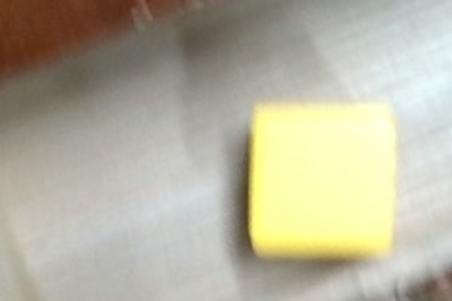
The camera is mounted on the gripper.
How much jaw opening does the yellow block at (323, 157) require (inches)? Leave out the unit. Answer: 2.1
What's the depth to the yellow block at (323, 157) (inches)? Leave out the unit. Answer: 11.1
